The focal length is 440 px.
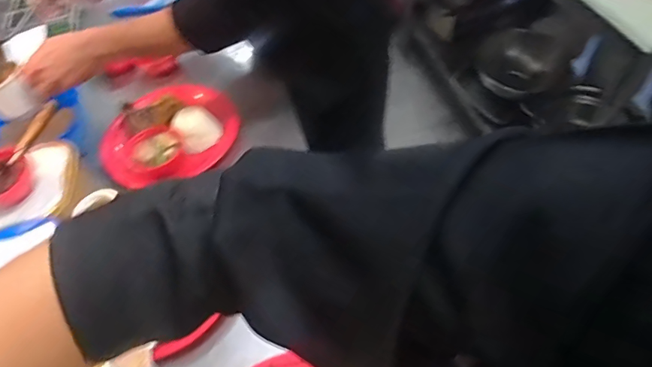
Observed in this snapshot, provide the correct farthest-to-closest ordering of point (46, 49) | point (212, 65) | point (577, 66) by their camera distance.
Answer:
point (577, 66) > point (212, 65) > point (46, 49)

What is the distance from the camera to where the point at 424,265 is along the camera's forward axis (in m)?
0.166

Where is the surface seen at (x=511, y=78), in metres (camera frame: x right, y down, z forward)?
(0.726, -0.409, 1.721)

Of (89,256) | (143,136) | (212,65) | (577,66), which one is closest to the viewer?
(89,256)

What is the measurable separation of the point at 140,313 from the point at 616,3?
108.9 centimetres

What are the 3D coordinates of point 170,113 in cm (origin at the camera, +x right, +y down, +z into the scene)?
(-30.4, -13.6, 85.8)

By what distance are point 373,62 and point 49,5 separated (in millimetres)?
626

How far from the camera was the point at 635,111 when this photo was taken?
1378 mm

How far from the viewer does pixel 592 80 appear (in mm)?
1451

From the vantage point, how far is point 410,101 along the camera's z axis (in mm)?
1669

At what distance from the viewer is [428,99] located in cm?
166.5

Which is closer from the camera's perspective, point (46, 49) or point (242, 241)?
point (242, 241)

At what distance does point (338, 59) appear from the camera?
0.940m

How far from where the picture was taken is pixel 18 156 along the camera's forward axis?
0.678m

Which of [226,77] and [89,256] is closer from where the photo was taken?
[89,256]

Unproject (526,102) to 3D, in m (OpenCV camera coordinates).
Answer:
(0.671, -0.270, 1.476)

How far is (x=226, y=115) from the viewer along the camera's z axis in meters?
0.857

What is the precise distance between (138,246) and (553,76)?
1.658m

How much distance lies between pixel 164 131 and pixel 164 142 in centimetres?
2.7

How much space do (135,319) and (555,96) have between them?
1.589 meters

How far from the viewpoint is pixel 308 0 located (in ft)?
2.722

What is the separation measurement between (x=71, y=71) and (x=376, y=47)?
1.931 feet
